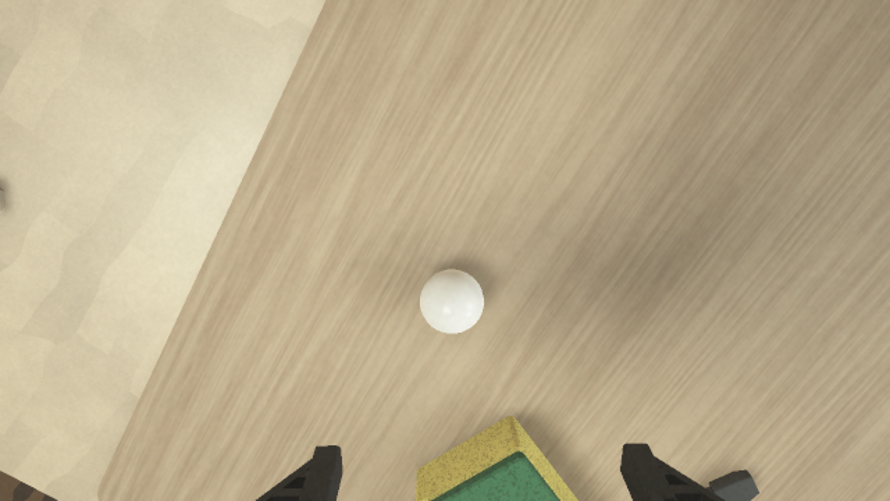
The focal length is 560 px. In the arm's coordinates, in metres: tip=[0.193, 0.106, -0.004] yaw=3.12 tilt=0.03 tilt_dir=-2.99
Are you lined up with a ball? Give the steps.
Ball: at (451, 301)
Going straight down, the gripper lands at: (461, 316)
Gap right in the picture: about -0.005 m
Gap up in the picture: about 0.019 m
Picture right, in the arm's axes = (cos(yaw), sin(yaw)) = (cos(3.12), sin(3.12)) = (-1.000, 0.022)
Picture up, in the arm's axes = (-sin(yaw), cos(yaw)) = (-0.022, -1.000)
Move = gap right * picture right + gap up * picture up = -0.005 * (-1.000, 0.022) + 0.019 * (-0.022, -1.000) = (0.005, -0.019) m
New position = tip + move = (0.193, 0.106) + (0.005, -0.019) = (0.198, 0.087) m
Length of the move = sqrt(0.005^2 + (-0.019)^2) = 0.01965 m
Lined up (within 0.02 m)? 0.01965 < 0.02, so yes
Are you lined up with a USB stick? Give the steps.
USB stick: at (734, 486)
Going straight down, the gripper lands at: (461, 316)
Gap right in the picture: about 0.135 m
Gap up in the picture: about -0.092 m
Picture right, in the arm's axes = (cos(yaw), sin(yaw)) = (cos(3.12), sin(3.12)) = (-1.000, 0.022)
Picture up, in the arm's axes = (-sin(yaw), cos(yaw)) = (-0.022, -1.000)
Move = gap right * picture right + gap up * picture up = 0.135 * (-1.000, 0.022) + (-0.092) * (-0.022, -1.000) = (-0.133, 0.095) m
New position = tip + move = (0.193, 0.106) + (-0.133, 0.095) = (0.060, 0.201) m
Length of the move = sqrt((-0.133)^2 + 0.095^2) = 0.163 m
Lined up (within 0.02 m)? 0.163 >= 0.02, so no
